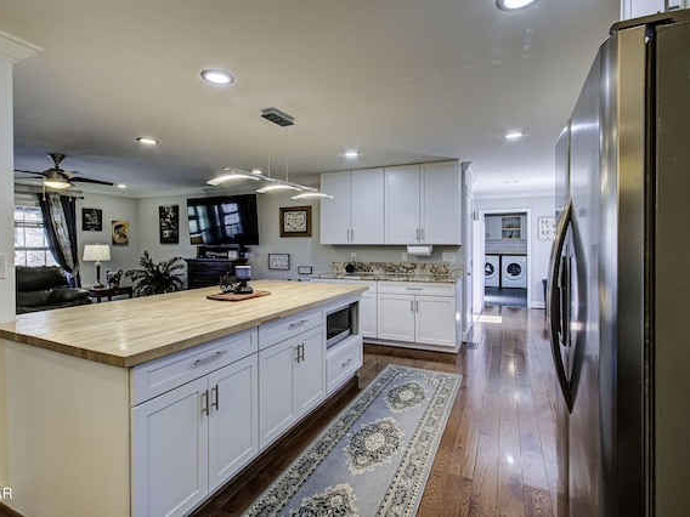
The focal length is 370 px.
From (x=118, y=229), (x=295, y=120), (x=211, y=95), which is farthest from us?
(x=118, y=229)

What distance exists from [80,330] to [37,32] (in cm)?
149

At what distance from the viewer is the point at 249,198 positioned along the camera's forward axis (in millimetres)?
6330

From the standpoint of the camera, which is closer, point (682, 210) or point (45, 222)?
point (682, 210)

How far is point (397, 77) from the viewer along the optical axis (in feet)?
7.44

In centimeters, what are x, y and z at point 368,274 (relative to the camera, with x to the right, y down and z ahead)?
(34, 24, 528)

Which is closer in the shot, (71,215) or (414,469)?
(414,469)

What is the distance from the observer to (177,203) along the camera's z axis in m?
7.36

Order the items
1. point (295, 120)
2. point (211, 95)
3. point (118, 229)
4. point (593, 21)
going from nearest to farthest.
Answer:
point (593, 21) < point (211, 95) < point (295, 120) < point (118, 229)

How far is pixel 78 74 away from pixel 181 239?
5.41 metres

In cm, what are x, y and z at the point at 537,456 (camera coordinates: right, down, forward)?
(117, 121, 222)

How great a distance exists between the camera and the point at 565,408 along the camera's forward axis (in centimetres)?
129

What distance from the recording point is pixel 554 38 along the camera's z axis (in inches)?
72.7

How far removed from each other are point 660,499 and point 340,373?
2.46m

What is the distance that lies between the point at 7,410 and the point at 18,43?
1.85 m

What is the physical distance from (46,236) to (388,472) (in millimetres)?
6946

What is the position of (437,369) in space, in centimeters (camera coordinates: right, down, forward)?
(96, 115, 378)

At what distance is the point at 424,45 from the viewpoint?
6.24 feet

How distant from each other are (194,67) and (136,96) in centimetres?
73

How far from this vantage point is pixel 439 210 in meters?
4.59

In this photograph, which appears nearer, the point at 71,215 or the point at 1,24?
the point at 1,24

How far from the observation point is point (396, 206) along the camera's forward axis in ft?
15.9

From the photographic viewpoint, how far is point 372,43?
1.88m
